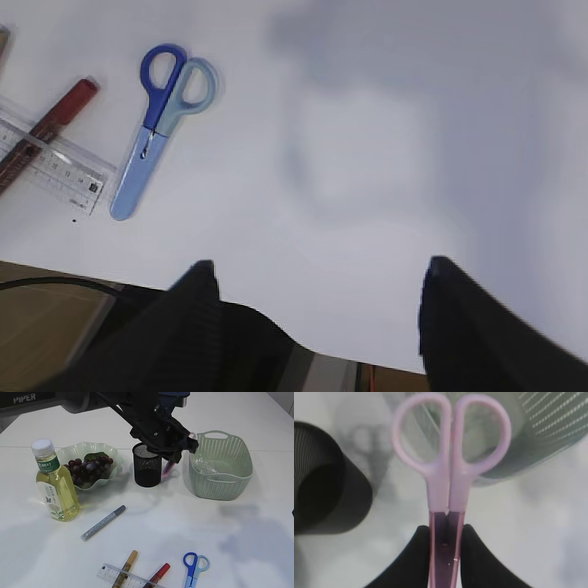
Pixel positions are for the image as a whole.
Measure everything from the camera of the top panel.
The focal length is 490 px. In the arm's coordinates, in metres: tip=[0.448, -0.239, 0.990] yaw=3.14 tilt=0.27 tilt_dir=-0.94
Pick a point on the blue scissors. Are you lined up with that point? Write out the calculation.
Blue scissors: at (154, 128)
Spot straight below the gripper: (361, 145)
Gap right in the picture ≈ -0.134 m
Gap up in the picture ≈ 0.010 m
Picture right, in the arm's axes = (cos(yaw), sin(yaw)) = (cos(3.14), sin(3.14)) = (-1.000, 0.002)
Picture up, in the arm's axes = (-sin(yaw), cos(yaw)) = (-0.002, -1.000)
Move = gap right * picture right + gap up * picture up = -0.134 * (-1.000, 0.002) + 0.010 * (-0.002, -1.000) = (0.134, -0.010) m
New position = tip + move = (0.448, -0.239) + (0.134, -0.010) = (0.582, -0.249) m
Distance to move = sqrt(0.134^2 + (-0.010)^2) = 0.134 m
Lined up (within 0.02 m)? 0.134 >= 0.02, so no
